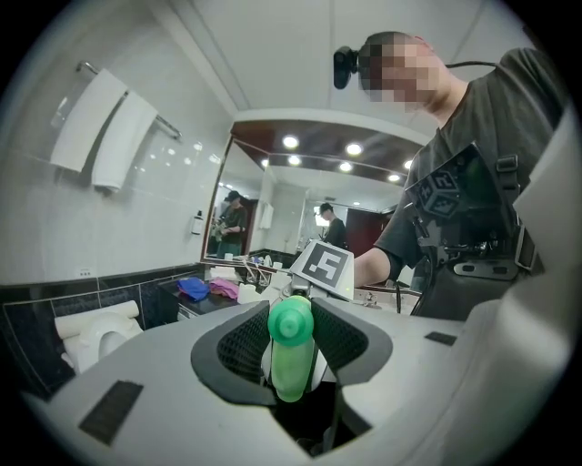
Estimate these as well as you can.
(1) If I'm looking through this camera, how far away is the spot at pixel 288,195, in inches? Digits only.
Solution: 100.8
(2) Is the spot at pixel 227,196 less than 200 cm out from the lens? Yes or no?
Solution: yes
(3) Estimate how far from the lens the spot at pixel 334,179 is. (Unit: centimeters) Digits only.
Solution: 203.5
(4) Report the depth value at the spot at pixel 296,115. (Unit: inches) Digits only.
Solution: 33.4
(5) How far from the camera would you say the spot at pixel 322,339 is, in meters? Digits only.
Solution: 0.080
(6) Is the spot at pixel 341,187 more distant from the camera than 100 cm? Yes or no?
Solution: yes
